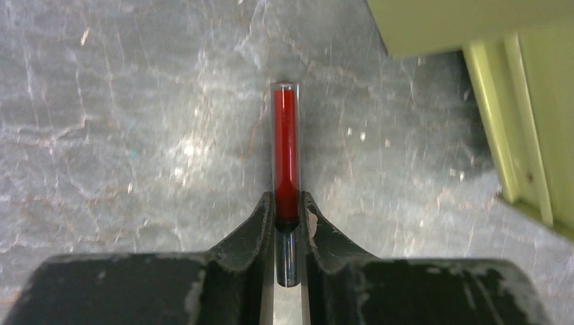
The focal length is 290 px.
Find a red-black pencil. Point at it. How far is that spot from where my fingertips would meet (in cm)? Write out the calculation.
Where the fingertips would meet: pixel (287, 200), depth ≈ 14.9 cm
Red-black pencil: pixel (285, 156), depth ≈ 13.5 cm
Forward = object depth - fingertip depth = 13.5 - 14.9 = -1.4 cm
Right of the fingertips ≈ -0.1 cm
Down from the fingertips ≈ -2.2 cm
Distance = √(forward² + right² + down²) = √((-1.4)² + (-0.1)² + (-2.2)²) = 2.6 cm
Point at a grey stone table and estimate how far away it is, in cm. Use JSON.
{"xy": [122, 122], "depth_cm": 13.9}
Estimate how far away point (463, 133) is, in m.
0.15
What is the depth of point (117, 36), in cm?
12.9
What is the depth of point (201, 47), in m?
0.13
